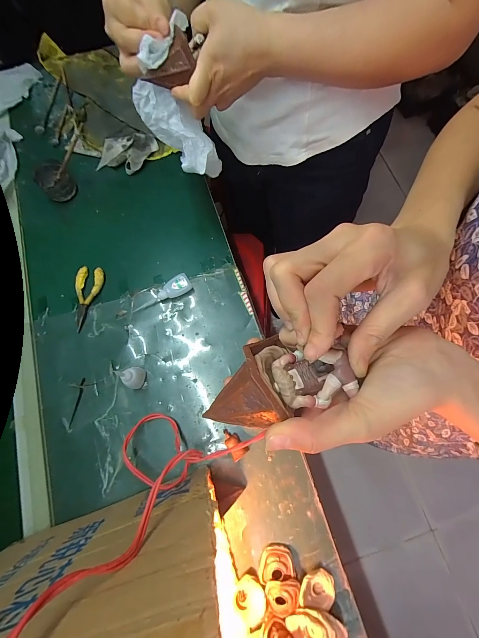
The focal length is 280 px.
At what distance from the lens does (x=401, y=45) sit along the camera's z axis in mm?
312

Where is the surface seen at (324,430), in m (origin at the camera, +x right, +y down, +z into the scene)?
(0.048, 0.062, 0.155)

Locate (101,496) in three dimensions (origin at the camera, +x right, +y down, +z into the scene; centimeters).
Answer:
(-21.3, 27.5, 42.6)

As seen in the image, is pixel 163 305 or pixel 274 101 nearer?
pixel 274 101

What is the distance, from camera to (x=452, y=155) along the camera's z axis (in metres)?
0.26

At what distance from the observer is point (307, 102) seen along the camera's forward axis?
0.39 m

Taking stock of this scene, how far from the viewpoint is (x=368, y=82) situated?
0.35 meters

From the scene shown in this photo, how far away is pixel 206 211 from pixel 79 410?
0.45 m

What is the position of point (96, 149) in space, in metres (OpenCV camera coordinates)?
(-0.315, -0.375, 0.609)

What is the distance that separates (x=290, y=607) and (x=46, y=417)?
46.4cm

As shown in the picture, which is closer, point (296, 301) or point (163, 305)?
point (296, 301)

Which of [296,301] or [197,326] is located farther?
[197,326]

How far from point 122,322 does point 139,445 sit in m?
0.21

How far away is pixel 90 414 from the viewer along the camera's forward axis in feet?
1.52

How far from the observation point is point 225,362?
49.5 centimetres

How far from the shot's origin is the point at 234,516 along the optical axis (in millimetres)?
426

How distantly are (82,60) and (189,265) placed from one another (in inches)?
24.30

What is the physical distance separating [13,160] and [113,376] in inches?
20.41

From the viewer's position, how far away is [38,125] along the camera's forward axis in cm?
61.7

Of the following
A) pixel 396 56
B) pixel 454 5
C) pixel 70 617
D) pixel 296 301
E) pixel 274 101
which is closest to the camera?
pixel 296 301

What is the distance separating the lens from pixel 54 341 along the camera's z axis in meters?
0.49

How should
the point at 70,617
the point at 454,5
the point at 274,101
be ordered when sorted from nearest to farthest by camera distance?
1. the point at 70,617
2. the point at 454,5
3. the point at 274,101

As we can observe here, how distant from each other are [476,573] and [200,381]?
131.1 cm
